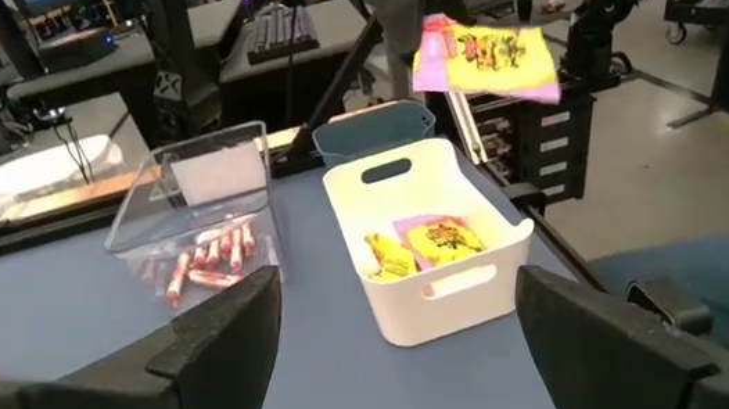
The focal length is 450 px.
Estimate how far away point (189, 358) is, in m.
0.06
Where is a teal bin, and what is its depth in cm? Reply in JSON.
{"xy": [392, 125], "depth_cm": 63.7}
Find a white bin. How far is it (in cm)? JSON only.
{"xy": [470, 284], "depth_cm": 33.7}
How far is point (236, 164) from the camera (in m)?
0.60
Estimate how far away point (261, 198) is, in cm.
60.4
